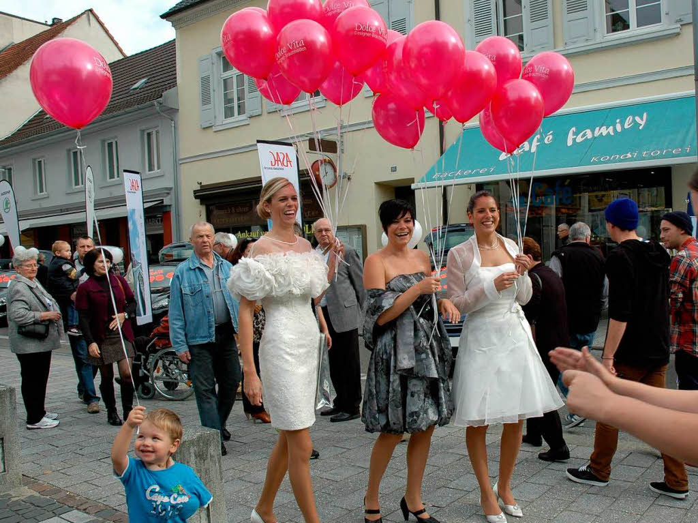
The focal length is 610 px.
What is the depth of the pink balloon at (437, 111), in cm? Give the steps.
Edges: (429, 102), (449, 120)
True span: about 21.9 cm
Span in the image = sqrt((449 - 429)^2 + (120 - 102)^2) = 27 px
Distance from the camera = focal length * true span / span in the image = 610 * 21.9 / 27 = 494.8 cm
